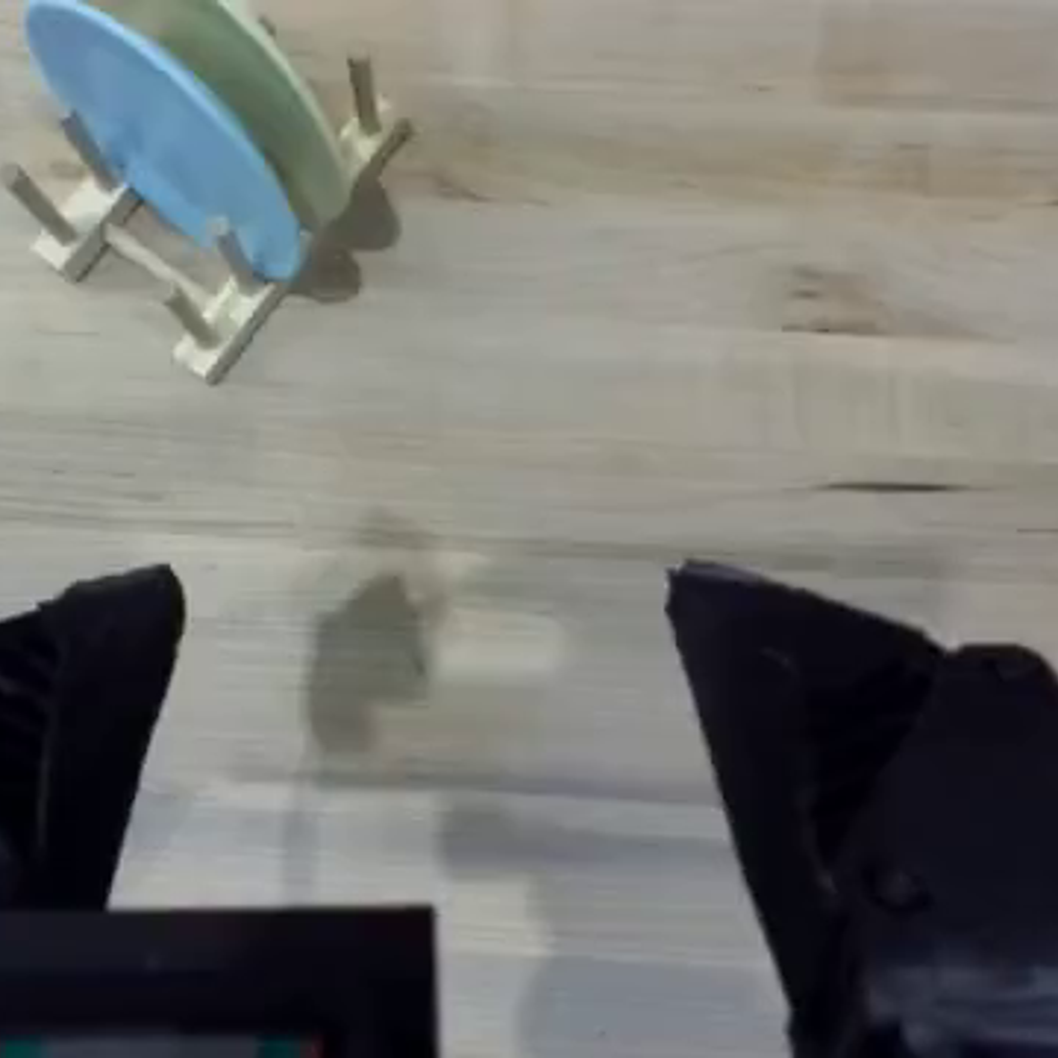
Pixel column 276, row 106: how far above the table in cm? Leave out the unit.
10.1

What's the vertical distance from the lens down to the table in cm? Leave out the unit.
40.7

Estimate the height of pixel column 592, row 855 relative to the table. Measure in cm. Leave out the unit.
0.0

